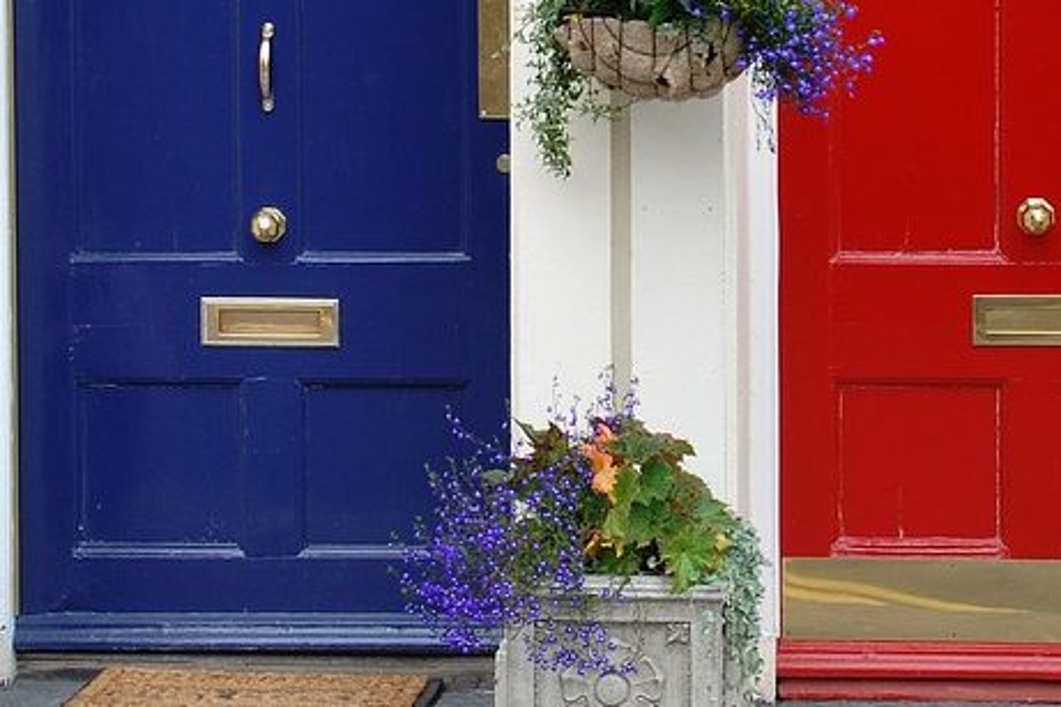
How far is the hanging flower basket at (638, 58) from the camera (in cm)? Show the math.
Endpoints: (565, 54), (745, 64)
Real size ≈ 34.9 cm
Apparent size = √((745 − 565)² + (64 − 54)²) = 180 px
Focal length ≈ 2520 px
Depth = focal length × real size ÷ apparent size = 2520 × 34.9 ÷ 180 = 488.6 cm
